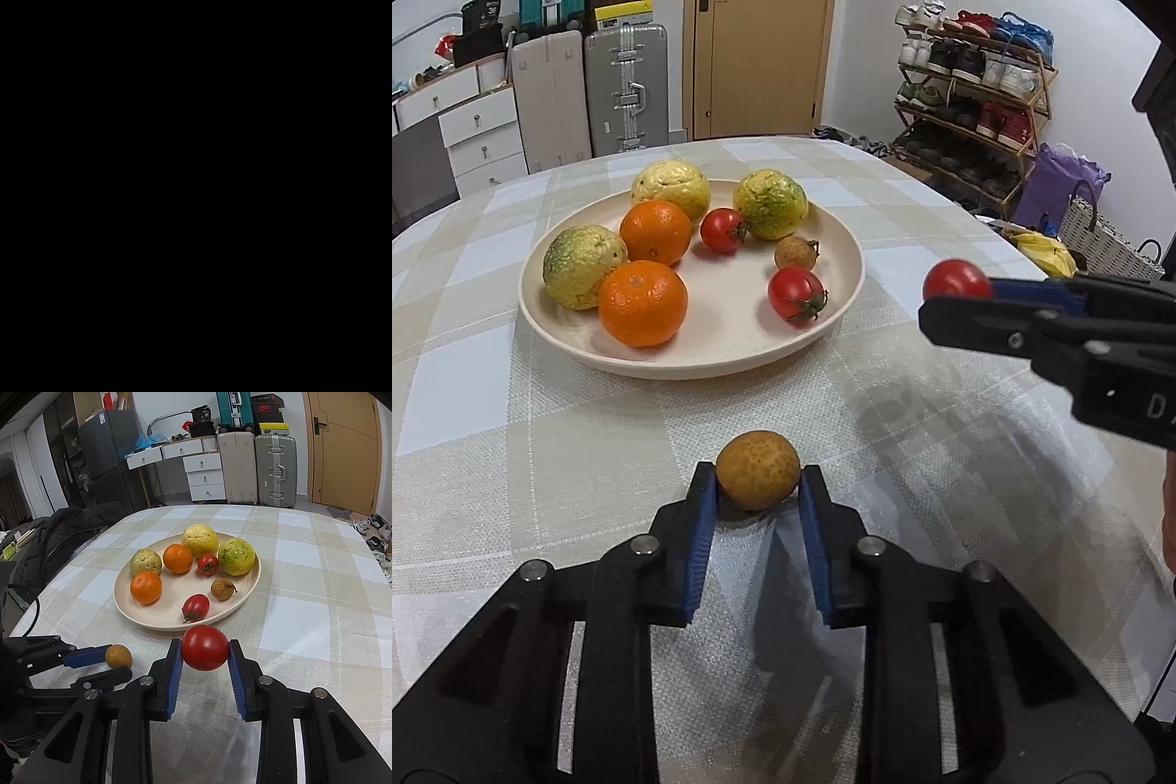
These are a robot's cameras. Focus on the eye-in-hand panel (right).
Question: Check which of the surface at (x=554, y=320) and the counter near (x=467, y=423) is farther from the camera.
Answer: It would be the surface at (x=554, y=320).

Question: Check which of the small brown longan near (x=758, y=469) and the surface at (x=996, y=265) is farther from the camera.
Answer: It would be the surface at (x=996, y=265).

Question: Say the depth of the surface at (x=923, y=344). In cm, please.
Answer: About 19.6 centimeters.

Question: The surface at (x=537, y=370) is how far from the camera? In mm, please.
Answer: 153 millimeters or so.

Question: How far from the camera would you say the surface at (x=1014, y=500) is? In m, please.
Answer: It's roughly 0.141 meters from the lens.

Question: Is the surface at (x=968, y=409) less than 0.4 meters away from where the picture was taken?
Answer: Yes.

